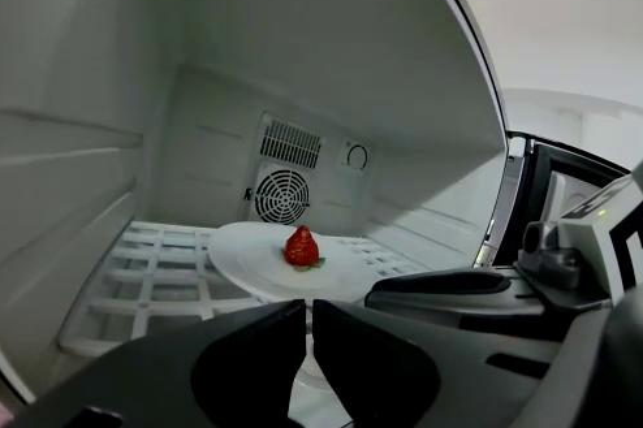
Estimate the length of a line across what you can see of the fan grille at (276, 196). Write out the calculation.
Actual span ≈ 7.9 cm
Endpoints: (254, 196), (309, 196)
Span in the image = 309 - 254 = 55 px
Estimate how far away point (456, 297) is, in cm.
8.4
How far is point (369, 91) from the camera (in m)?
0.174
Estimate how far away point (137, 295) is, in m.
0.085
